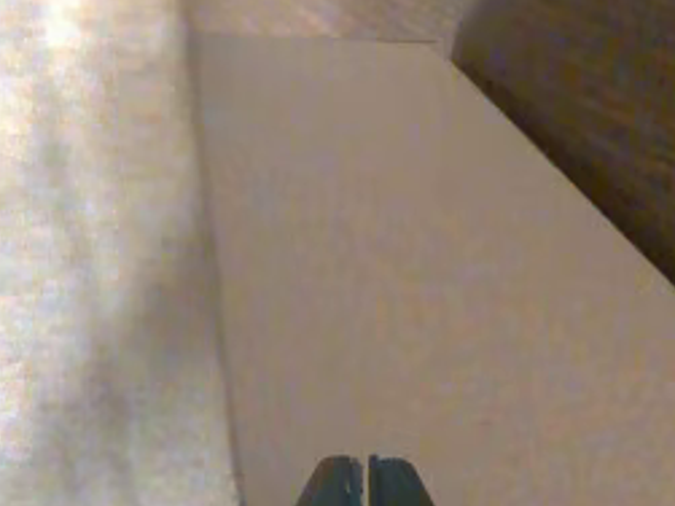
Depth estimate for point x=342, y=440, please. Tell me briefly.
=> Roughly 0.119m.
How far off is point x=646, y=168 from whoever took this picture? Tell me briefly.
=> 0.190m or so.
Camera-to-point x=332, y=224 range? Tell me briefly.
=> The camera is 0.165m from point x=332, y=224.
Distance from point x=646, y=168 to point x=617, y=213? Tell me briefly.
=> Straight line: 0.015m.
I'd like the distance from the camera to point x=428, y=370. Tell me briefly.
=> Depth: 0.134m.
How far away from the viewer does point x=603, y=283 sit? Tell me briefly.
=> Somewhere near 0.162m.
